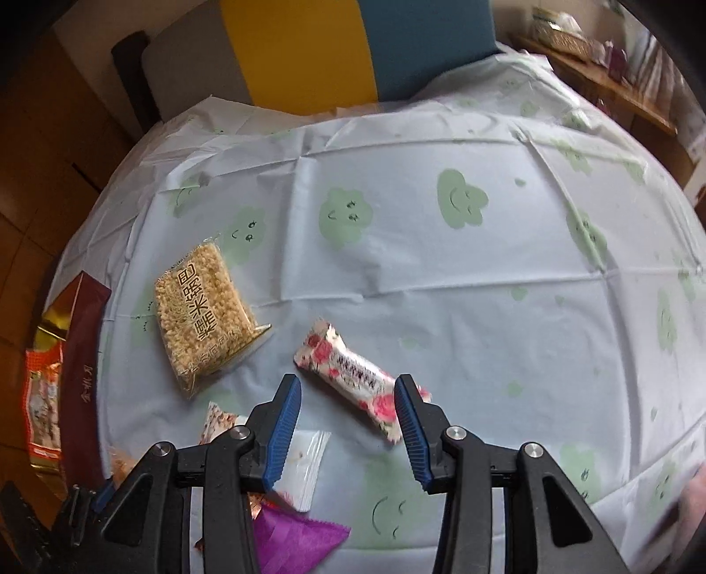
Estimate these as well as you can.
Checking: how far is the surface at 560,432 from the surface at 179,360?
about 10.1 inches
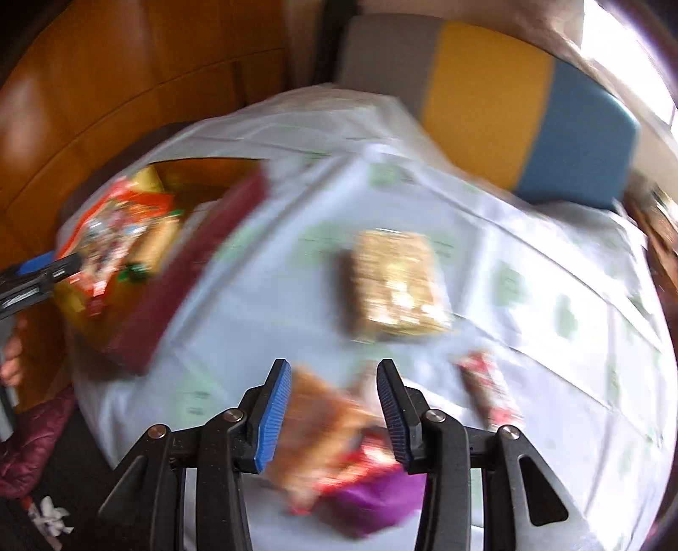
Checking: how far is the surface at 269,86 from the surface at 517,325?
about 58.3 inches
